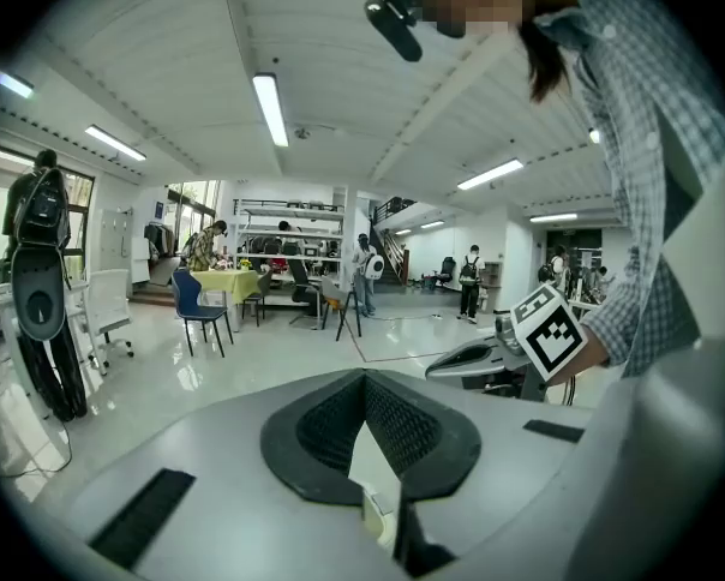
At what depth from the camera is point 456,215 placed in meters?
4.861

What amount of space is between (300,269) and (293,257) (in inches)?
20.16

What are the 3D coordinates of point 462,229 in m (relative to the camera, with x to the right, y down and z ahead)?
(2.901, -1.742, 4.703)

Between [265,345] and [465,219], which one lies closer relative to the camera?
[265,345]

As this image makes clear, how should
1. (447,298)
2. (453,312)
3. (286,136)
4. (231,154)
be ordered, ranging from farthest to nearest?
(447,298)
(453,312)
(231,154)
(286,136)

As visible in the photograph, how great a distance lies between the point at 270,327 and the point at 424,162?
3.664m

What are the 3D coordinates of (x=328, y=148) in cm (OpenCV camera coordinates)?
(-56.6, -235.6, 249.9)

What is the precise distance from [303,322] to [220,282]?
1296 millimetres

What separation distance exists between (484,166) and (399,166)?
5.032 ft

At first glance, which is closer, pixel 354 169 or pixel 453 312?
pixel 354 169

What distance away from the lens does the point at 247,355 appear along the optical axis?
62.15 inches

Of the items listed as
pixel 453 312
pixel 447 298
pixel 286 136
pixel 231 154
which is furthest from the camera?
pixel 447 298

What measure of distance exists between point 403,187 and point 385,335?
325.7 centimetres

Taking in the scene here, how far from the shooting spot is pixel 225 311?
159.5 cm

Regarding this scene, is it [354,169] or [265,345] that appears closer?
[265,345]

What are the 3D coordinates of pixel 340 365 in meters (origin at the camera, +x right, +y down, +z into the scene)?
(-0.211, 0.721, 1.663)

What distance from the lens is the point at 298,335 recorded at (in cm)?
220.9

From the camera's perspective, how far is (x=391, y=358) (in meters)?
1.855

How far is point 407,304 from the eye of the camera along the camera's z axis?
13.708 ft

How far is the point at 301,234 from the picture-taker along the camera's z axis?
2.946m

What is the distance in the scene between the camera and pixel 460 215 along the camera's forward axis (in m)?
4.748

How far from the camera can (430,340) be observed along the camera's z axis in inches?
92.94

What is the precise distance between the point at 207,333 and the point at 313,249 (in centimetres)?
213.4
